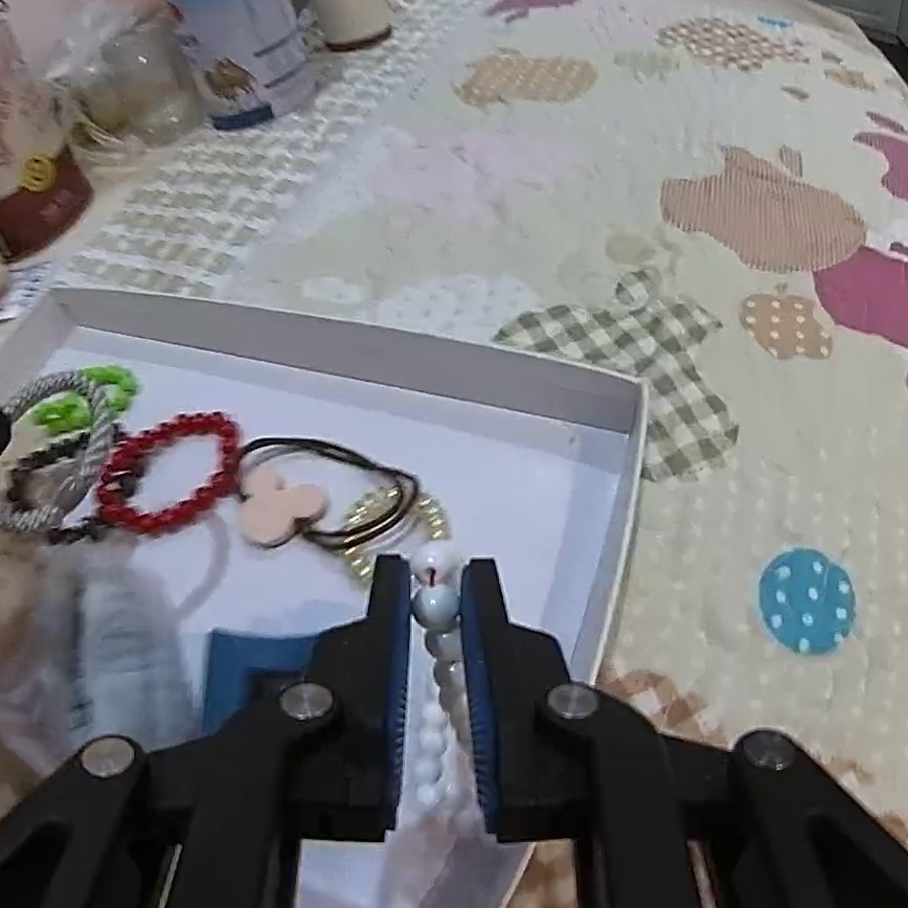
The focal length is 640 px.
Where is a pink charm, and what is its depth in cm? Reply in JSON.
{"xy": [275, 509], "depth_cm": 24.5}
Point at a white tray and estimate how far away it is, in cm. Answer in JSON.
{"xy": [531, 448], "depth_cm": 25.1}
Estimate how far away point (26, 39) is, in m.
0.473
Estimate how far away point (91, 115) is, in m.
0.505
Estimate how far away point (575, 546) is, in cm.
22.3
